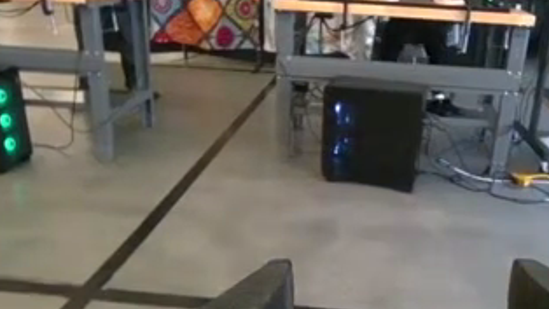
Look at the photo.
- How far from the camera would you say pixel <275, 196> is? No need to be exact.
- The camera is 10ft from pixel <275, 196>.
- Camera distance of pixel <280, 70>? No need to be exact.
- It's 11ft away.
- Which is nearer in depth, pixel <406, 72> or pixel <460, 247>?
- Pixel <460, 247>.
